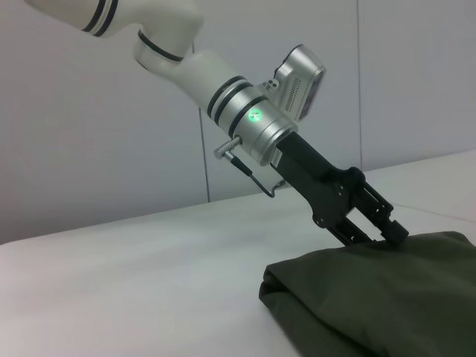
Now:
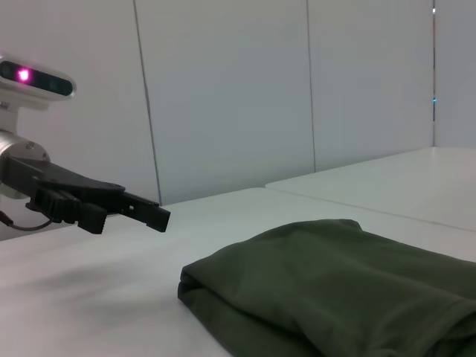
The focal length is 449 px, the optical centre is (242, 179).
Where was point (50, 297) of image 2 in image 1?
[114, 285]
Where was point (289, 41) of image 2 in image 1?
[338, 40]
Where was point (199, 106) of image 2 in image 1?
hidden
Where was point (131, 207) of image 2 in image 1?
moved
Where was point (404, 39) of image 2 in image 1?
[457, 38]
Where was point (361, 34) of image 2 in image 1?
[412, 33]
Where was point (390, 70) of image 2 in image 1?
[441, 69]
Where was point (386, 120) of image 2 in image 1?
[436, 119]
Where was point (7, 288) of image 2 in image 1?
[74, 275]
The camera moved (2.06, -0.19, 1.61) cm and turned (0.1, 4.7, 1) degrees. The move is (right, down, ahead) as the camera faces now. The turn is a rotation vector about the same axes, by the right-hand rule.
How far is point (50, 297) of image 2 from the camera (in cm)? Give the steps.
Match in image 1: (114, 285)
Lens distortion: small
Without the rotation = (114, 285) rotated by (-0.1, -4.7, -1) degrees = (75, 291)
Parallax in x = 75 − 50 = 25 px
Pixels from centre = 75 − 242 = -167 px
Depth = (focal length × move right − pixels from centre × move ahead) / parallax = (449 × 2.06 − (-167) × 1.61) / 25 = (924.94 − (-268.87)) / 25 = 1193.81 / 25 = 47.8 cm
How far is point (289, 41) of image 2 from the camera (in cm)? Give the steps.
Match in image 1: (338, 40)
Lens distortion: small
Without the rotation = (338, 40) rotated by (-0.1, -4.7, -1) degrees = (298, 41)
Parallax in x = 298 − 289 = 9 px, too small to triangulate
Estimated depth ≈ 103.4 cm
